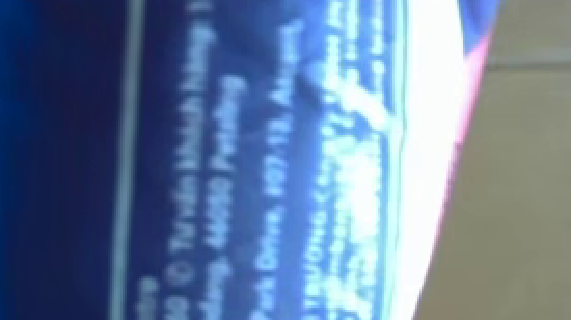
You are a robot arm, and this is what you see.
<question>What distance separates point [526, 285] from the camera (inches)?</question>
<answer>Around 12.6 in.</answer>
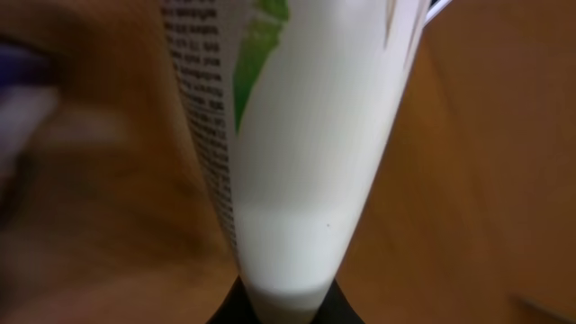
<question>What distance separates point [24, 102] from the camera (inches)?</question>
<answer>Around 5.0 in.</answer>
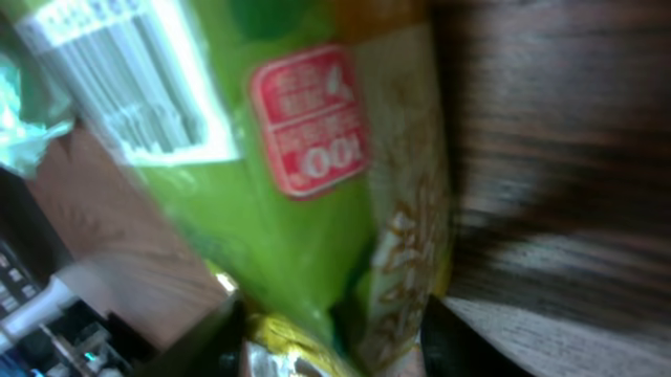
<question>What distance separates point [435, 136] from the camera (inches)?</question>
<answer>Around 2.9 in.</answer>
